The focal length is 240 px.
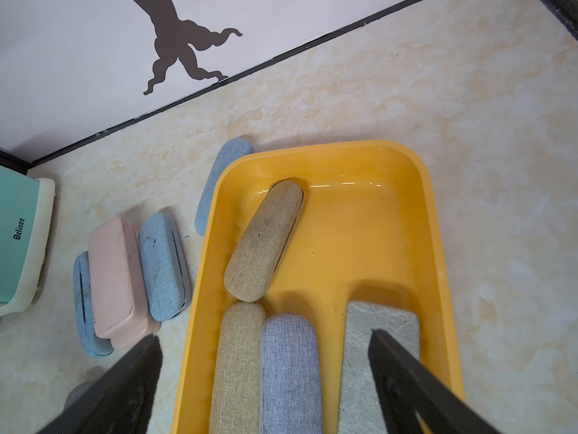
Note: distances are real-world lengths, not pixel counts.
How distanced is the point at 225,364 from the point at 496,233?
33.5cm

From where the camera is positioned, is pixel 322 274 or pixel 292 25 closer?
pixel 322 274

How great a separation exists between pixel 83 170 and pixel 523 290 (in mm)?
811

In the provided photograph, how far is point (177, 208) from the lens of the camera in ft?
1.407

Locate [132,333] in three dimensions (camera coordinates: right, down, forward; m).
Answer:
(-0.220, 0.152, 0.323)

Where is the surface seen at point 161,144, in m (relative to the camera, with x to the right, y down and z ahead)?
(-0.279, -0.148, 0.502)

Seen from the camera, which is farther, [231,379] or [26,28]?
[26,28]

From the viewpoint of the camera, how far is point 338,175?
0.341m

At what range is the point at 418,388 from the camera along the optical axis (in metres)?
0.070

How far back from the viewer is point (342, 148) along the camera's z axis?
11.81 inches

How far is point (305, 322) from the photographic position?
277mm

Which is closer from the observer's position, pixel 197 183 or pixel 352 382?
pixel 352 382

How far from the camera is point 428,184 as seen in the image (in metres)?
0.261

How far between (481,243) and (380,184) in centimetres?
12.2

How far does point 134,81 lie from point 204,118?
181mm

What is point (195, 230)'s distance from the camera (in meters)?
0.403

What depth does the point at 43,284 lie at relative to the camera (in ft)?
1.482

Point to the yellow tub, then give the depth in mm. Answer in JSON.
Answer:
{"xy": [358, 244], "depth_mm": 323}
